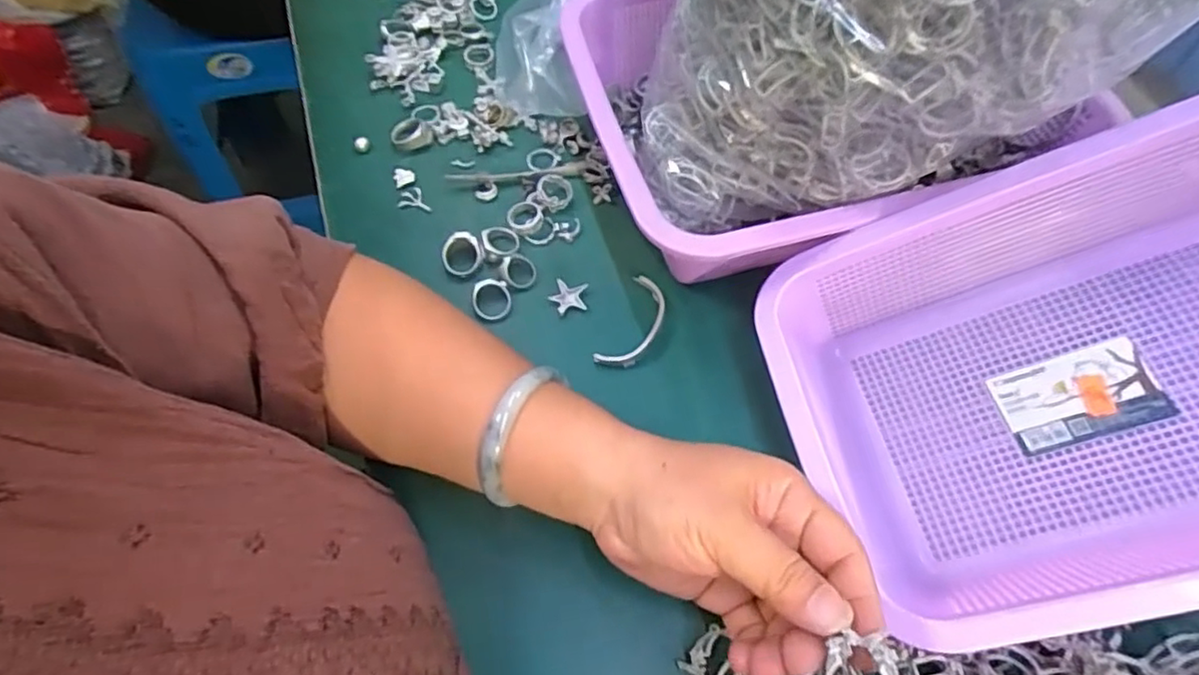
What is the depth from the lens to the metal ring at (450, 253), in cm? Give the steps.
Opposite edges: (462, 231), (462, 278)
Physical size parallel to the image plane ≈ 3.0 cm
Apparent size = 278 − 231 = 47 px
Focal length ≈ 640 px
Depth = focal length × physical size ÷ apparent size = 640 × 3.0 ÷ 47 = 40.9 cm
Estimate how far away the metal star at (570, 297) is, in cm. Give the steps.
Opposite edges: (547, 299), (583, 299)
Physical size parallel to the image plane ≈ 2.2 cm
Apparent size = 583 − 547 = 36 px
Depth = focal length × physical size ÷ apparent size = 640 × 2.2 ÷ 36 = 39.1 cm
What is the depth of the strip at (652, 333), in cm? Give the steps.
Opposite edges: (653, 281), (607, 366)
Physical size parallel to the image plane ≈ 5.8 cm
Apparent size = √((653 − 607)² + (366 − 281)²) = 97 px
Depth = focal length × physical size ÷ apparent size = 640 × 5.8 ÷ 97 = 38.3 cm
